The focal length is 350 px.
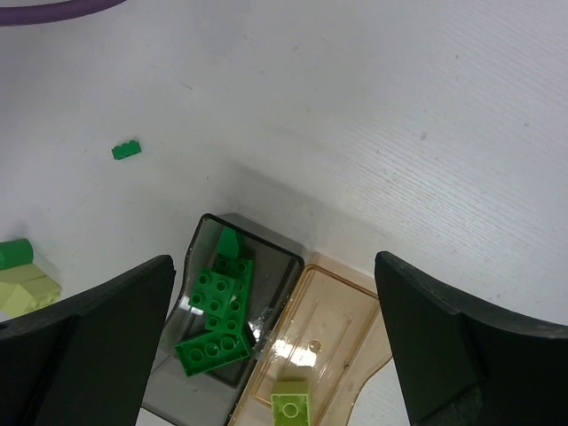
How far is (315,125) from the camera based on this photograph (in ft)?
0.966

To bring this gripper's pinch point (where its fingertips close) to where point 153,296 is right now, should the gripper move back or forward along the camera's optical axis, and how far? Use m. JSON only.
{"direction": "back", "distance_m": 0.023}

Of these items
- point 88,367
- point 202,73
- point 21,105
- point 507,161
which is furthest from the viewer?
point 21,105

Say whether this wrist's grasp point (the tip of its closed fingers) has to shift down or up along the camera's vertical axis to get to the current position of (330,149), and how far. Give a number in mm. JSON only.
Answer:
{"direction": "up", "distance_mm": 75}

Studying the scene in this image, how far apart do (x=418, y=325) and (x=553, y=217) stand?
248mm

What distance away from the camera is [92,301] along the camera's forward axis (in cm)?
9.4

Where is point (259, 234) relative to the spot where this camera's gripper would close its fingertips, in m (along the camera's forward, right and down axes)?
(0.159, -0.018, -0.002)

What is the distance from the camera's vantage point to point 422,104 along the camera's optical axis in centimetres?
28.1

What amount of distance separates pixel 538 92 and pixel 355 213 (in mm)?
168

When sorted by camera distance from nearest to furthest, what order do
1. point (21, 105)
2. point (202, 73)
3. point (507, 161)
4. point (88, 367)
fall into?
1. point (88, 367)
2. point (507, 161)
3. point (202, 73)
4. point (21, 105)

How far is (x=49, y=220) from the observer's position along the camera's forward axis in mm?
336

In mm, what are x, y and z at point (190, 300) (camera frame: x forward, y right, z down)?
(273, -74, 66)

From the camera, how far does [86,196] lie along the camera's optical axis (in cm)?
32.9

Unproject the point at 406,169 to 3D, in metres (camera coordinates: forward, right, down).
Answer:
(0.287, 0.099, -0.037)

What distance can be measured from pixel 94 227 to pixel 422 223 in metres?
0.297

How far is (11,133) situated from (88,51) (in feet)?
0.363

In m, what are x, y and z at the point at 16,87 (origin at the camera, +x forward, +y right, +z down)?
(0.330, -0.257, -0.122)

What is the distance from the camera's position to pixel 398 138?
0.286m

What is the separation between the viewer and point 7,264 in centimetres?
31.4

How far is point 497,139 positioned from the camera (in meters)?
0.276

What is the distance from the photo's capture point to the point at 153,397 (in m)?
0.333

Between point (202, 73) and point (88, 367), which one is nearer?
point (88, 367)

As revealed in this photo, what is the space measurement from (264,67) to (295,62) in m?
0.027

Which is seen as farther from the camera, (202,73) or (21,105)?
(21,105)

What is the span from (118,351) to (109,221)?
0.842 feet

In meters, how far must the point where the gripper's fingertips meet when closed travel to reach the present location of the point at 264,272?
0.164
